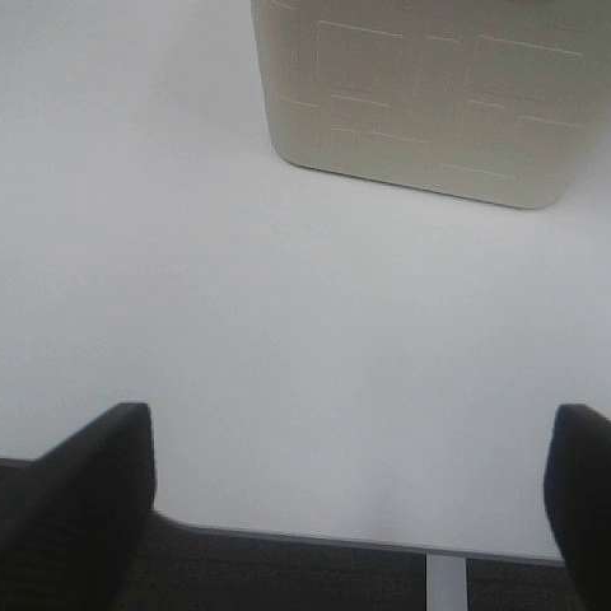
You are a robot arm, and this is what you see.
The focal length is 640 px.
From the wrist camera view, is the beige bin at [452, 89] on the gripper's left side? Yes or no? no
In the wrist camera image, does the gripper need to move up or down to point straight at the beige bin? up
Range to the beige bin, in m? 0.309
